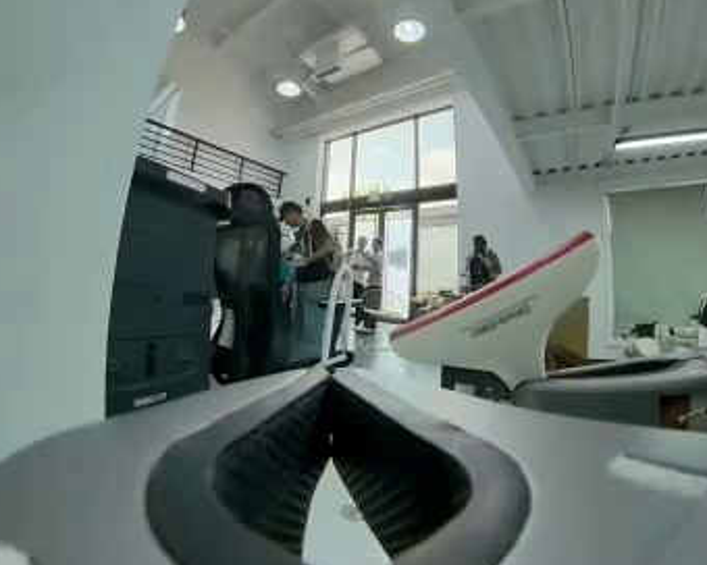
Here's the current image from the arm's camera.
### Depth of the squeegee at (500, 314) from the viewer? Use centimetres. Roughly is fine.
~19 cm

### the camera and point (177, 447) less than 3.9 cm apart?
No

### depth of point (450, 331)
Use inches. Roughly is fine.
~8 in

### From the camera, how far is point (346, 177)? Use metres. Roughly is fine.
~6.34 m

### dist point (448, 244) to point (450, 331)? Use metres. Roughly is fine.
~5.22 m

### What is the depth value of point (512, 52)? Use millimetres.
~1878 mm

